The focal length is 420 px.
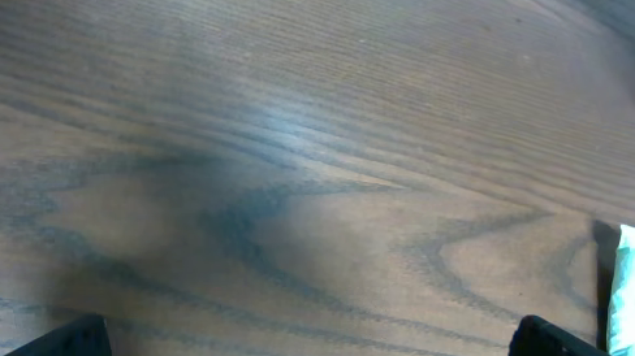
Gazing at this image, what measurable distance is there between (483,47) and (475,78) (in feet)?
0.107

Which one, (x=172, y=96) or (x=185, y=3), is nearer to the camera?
(x=172, y=96)

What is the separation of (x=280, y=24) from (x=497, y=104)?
16.2 cm

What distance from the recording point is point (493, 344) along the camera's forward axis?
235mm

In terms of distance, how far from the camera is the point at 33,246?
0.170 m

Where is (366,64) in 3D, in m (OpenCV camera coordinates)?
(0.031, -0.072, 0.269)

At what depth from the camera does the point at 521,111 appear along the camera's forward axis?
0.309 metres

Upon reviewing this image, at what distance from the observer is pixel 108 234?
0.182m

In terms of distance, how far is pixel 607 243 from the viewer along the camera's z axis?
0.295m

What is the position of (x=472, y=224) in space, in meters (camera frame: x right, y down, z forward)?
(0.094, 0.028, 0.258)

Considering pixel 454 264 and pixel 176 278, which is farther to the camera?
pixel 454 264

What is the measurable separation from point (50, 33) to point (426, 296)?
0.233 meters

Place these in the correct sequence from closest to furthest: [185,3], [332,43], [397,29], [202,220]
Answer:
[202,220], [185,3], [332,43], [397,29]

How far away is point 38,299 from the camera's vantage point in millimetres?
164

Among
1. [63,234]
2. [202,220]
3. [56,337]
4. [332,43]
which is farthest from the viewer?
[332,43]

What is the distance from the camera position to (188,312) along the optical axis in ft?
0.600

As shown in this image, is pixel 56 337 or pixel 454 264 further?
pixel 454 264

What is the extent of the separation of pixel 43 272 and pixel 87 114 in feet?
0.241

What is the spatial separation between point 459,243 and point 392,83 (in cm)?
10.8

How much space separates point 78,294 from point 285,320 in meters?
0.090

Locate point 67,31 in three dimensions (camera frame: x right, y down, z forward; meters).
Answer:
(-0.123, -0.072, 0.205)

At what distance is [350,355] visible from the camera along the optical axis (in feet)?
0.666

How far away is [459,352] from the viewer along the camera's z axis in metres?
0.225
